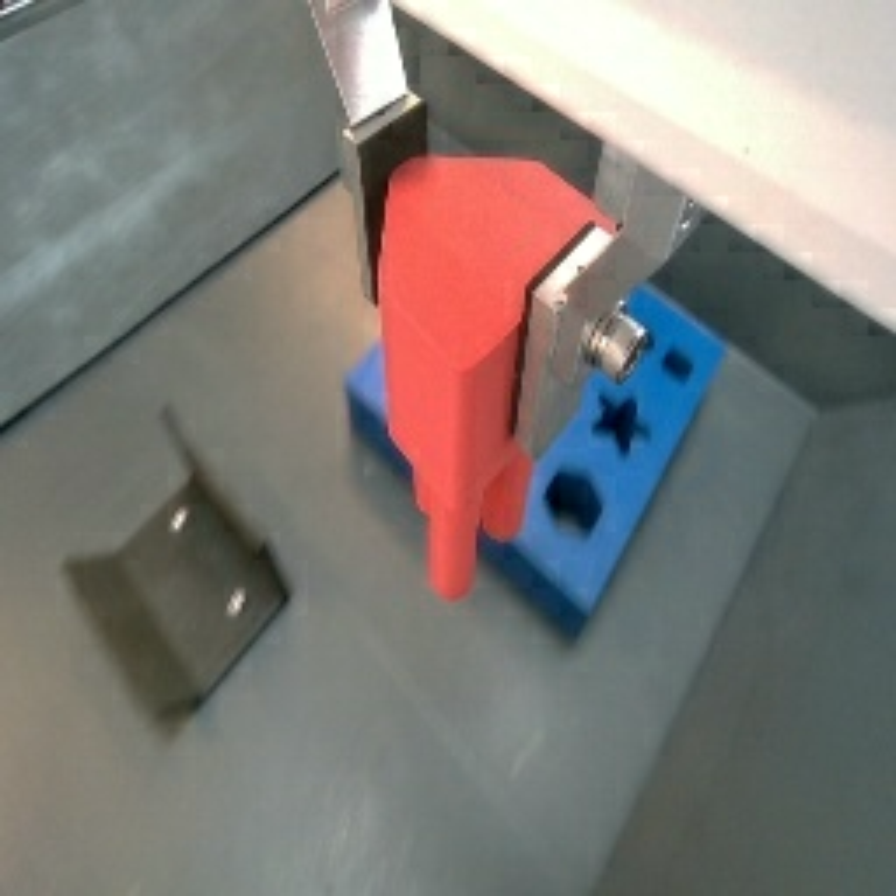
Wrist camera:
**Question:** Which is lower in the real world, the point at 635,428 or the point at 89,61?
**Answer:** The point at 635,428.

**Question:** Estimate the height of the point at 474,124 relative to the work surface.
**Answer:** Around 2.7 centimeters.

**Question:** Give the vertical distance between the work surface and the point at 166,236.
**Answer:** Around 3.2 centimeters.

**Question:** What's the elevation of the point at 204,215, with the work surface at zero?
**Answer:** Around 2.9 centimeters.

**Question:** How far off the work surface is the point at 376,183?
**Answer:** Around 30.9 centimeters.

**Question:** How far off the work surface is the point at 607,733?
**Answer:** Around 0.0 centimeters.

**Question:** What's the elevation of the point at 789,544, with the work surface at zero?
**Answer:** Around 2.0 centimeters.

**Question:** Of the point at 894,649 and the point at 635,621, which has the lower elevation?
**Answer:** The point at 635,621.

